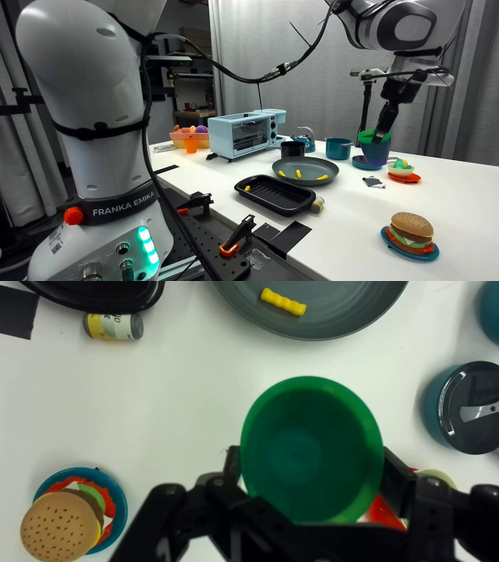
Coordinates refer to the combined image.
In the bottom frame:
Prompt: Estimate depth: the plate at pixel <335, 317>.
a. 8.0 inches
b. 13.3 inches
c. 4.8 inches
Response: b

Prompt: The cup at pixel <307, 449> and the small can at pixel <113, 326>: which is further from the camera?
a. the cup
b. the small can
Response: b

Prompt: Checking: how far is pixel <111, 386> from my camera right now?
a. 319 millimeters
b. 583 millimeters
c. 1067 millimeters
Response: a

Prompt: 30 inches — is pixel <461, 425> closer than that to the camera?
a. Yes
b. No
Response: a

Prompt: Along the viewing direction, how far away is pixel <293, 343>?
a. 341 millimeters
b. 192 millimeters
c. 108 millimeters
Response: a

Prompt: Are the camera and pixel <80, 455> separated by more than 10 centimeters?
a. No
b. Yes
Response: b

